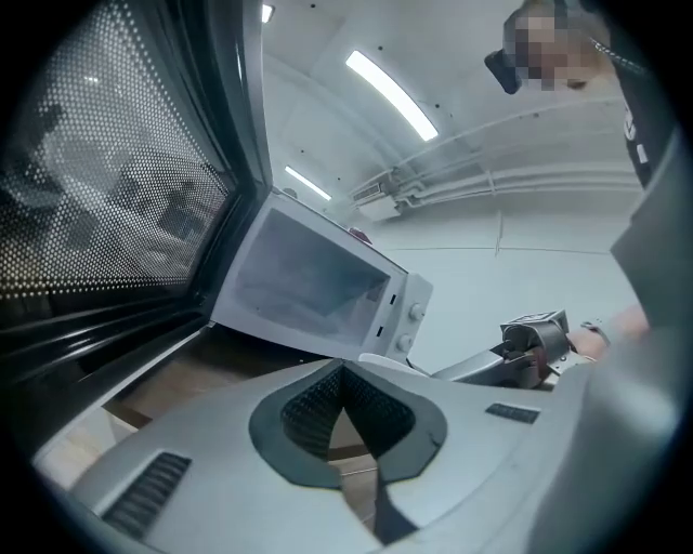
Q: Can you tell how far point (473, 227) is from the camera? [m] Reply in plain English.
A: Point (473, 227) is at a depth of 1.903m.
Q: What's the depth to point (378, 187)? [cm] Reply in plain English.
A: From the viewpoint of this photo, point (378, 187) is 274.5cm away.
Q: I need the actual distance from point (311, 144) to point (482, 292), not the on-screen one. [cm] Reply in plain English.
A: The real-world distance between point (311, 144) and point (482, 292) is approximately 388.6cm.
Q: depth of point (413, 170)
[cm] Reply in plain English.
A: Relative to the camera, point (413, 170) sits at a depth of 249.7cm.
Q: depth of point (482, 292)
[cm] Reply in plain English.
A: The distance from the camera to point (482, 292) is 154.8cm.
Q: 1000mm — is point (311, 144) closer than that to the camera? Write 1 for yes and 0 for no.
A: 0
